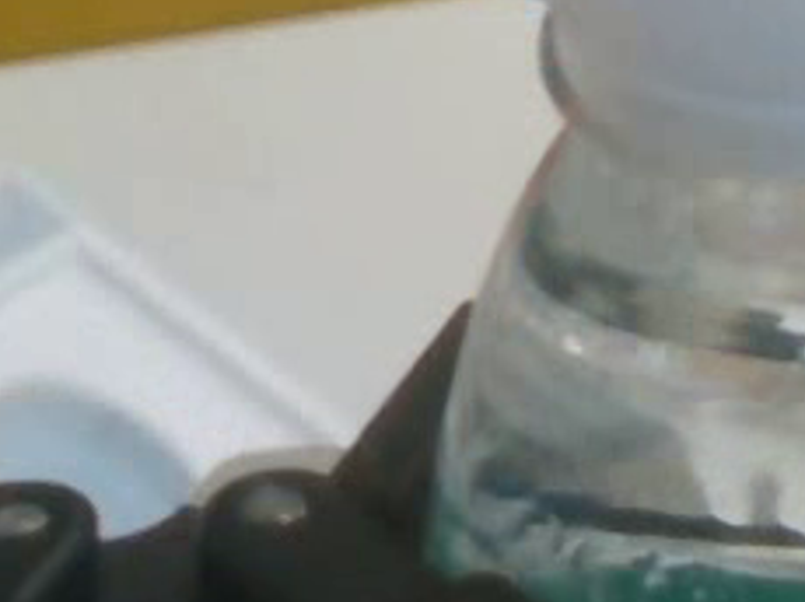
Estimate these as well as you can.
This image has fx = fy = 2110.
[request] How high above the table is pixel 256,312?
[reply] 0 mm
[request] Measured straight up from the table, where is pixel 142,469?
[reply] 61 mm
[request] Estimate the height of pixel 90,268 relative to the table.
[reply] 76 mm
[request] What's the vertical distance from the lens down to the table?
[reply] 452 mm
